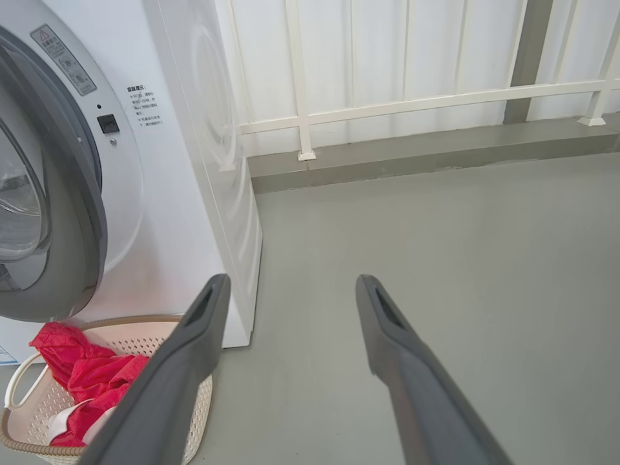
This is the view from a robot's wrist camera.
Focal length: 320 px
**If I drew a straight line from the white railing at (307, 155) to the low raised kerb at (451, 151), how long would it be?**
56.6cm.

**If I drew a straight line from the spot at (555, 226) to the spot at (560, 274), how long would it be?**
23.2cm.

**If I drew a straight line from the spot at (57, 17) to the spot at (545, 74), how long would it be?**
161.1cm.

**If I drew a straight line from the spot at (581, 91) to the spot at (137, 127), how long would it be?**
162.1cm.

**Let me know the depth of the low raised kerb at (451, 151).**
132.0cm.

**Between the spot at (137, 127) and the white railing at (307, 155), which is at greater depth?**
The white railing at (307, 155).

